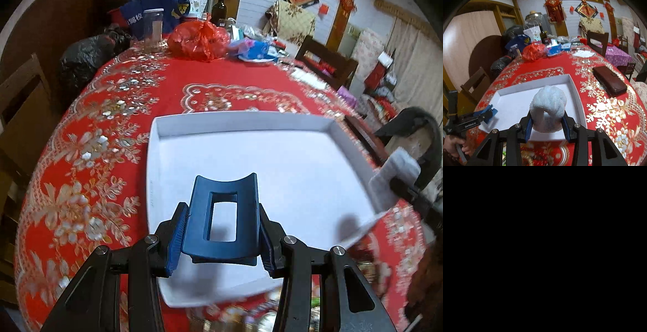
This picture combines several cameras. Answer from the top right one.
Is the fluffy pale blue scrunchie at pixel 548,109's width bigger than 9.6 cm? (yes/no) Answer: no
Now find how far the red plastic bag at pixel 534,52 is from the fluffy pale blue scrunchie at pixel 548,109. In centimeters, please. Answer: roughly 59.0 cm
Which object lies further away from the lens, the wooden chair at pixel 597,40 or the dark bottle at pixel 543,34? Answer: the dark bottle
